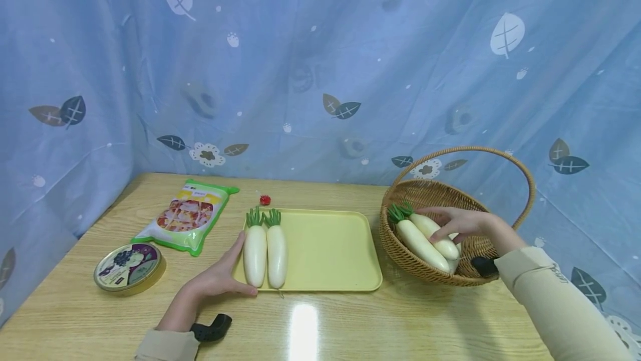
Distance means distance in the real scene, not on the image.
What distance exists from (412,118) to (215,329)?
2.005ft

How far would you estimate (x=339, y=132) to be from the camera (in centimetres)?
58.8

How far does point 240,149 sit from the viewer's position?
0.615 m

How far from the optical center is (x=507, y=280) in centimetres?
33.4

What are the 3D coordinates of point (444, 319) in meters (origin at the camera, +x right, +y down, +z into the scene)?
(0.237, 0.292, 0.444)

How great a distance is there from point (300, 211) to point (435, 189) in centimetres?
35.5

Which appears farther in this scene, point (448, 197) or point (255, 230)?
point (448, 197)

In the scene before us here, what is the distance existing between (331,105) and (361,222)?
0.324m

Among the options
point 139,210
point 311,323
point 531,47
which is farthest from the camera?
point 139,210

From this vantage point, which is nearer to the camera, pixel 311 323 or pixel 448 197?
pixel 311 323

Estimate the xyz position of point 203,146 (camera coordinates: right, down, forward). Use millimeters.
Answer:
(-300, -97, 603)

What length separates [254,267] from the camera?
1.484ft

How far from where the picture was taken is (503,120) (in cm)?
58.4

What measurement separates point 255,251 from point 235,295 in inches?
3.68

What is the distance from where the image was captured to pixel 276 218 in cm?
54.5

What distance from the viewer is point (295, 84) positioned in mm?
502

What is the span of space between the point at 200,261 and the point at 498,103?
0.782 m

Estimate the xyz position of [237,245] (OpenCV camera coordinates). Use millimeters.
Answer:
(-164, 144, 465)

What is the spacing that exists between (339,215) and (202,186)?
0.358 meters

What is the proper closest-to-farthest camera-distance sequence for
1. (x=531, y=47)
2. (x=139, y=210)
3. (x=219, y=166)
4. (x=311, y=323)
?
1. (x=311, y=323)
2. (x=531, y=47)
3. (x=139, y=210)
4. (x=219, y=166)

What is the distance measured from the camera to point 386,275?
1.652ft

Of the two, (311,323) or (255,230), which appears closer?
(311,323)

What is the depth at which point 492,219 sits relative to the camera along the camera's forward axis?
1.258ft
